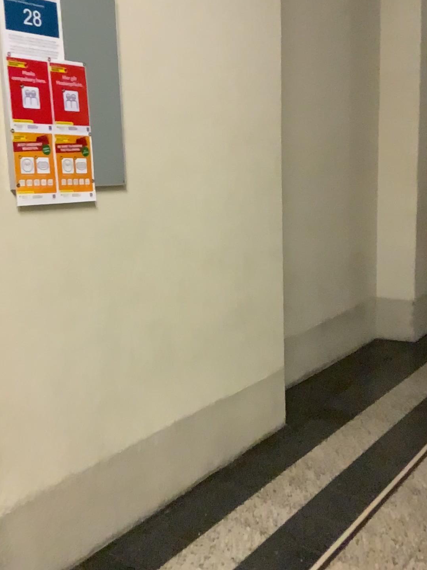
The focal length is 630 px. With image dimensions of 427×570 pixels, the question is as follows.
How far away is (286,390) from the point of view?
370 cm

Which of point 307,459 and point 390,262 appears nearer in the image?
point 307,459

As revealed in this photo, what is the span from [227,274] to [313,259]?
1.32 meters

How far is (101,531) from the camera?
2.20m

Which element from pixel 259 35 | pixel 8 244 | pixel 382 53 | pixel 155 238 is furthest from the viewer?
pixel 382 53

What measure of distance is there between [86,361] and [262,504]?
90cm

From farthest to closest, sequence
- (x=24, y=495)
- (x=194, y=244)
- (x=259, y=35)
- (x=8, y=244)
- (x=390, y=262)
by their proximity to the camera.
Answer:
(x=390, y=262) > (x=259, y=35) > (x=194, y=244) > (x=24, y=495) > (x=8, y=244)

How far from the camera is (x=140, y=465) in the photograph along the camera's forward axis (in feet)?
7.73

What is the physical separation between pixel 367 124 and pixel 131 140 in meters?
2.67

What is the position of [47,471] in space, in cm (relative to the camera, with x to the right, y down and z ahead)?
(-52, 59, 200)

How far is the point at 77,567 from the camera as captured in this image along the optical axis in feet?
6.83

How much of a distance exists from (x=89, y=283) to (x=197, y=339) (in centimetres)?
66

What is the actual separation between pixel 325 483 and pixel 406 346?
2290 mm

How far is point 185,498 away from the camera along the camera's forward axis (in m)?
2.50

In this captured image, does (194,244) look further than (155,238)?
Yes

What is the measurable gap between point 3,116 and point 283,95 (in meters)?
2.08

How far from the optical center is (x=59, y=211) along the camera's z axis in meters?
1.95

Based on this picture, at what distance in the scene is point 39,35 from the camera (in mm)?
1799

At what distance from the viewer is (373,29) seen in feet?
14.1

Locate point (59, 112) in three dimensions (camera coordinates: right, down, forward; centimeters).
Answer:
(-46, -52, 189)

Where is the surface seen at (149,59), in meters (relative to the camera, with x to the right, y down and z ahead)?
(-0.23, -0.80, 2.22)

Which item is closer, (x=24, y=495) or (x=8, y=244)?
(x=8, y=244)

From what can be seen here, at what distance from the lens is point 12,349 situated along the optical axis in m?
1.83
